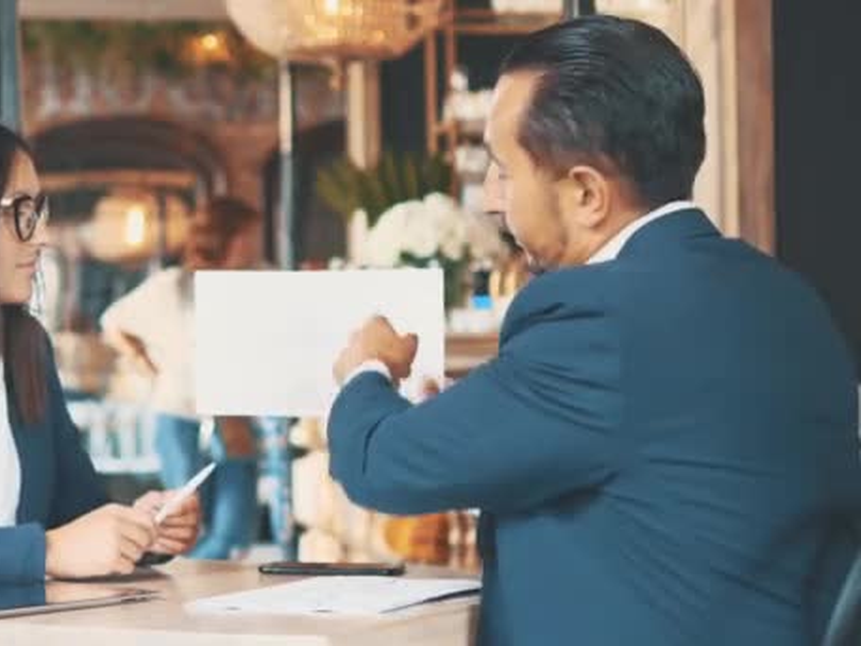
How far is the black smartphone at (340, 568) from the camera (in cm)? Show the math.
Edge pixels: (257, 568), (405, 568)
True size parallel to the image plane ≈ 20.2 cm
Size in pixels = 405 − 257 = 148 px
Focal length ≈ 1970 px
Distance = focal length × true size / size in pixels = 1970 × 20.2 / 148 = 268.9 cm
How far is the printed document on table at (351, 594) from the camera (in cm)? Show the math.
Edge pixels: (210, 596), (471, 594)
True size parallel to the image plane ≈ 31.2 cm
Size in pixels = √((471 − 210)² + (596 − 594)²) = 261 px
Distance = focal length × true size / size in pixels = 1970 × 31.2 / 261 = 235.5 cm
